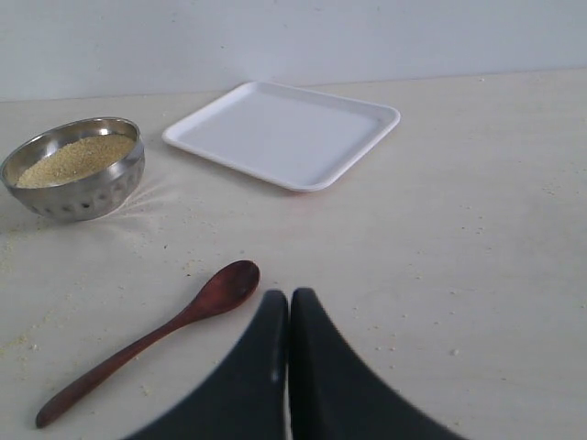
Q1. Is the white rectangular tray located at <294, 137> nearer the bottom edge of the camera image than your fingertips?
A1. no

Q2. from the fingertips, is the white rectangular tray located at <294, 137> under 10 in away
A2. no

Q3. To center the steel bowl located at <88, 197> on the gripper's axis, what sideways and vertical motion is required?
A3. left by 7.3 in / down by 2.9 in

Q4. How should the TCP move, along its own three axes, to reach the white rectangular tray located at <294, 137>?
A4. right by 0.4 in / down by 1.9 in / forward by 17.4 in

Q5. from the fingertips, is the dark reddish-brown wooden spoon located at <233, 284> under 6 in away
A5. no

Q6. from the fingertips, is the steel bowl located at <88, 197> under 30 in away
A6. yes

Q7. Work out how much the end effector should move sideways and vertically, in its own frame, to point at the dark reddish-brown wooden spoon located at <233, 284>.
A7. left by 1.7 in / down by 4.6 in

